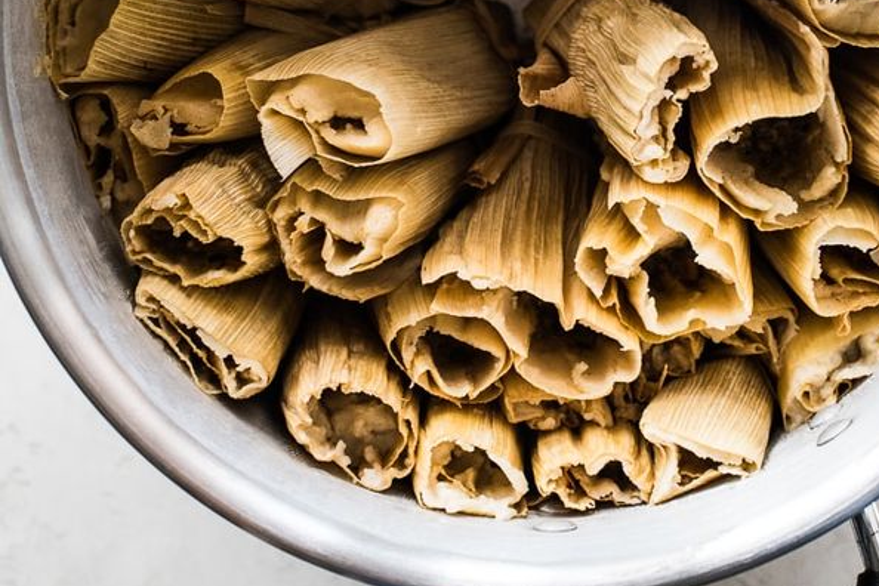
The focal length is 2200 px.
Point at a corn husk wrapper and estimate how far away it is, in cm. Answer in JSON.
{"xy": [381, 91], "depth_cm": 65.4}
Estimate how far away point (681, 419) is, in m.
0.66
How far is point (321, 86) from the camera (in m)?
0.66
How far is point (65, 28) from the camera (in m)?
0.68
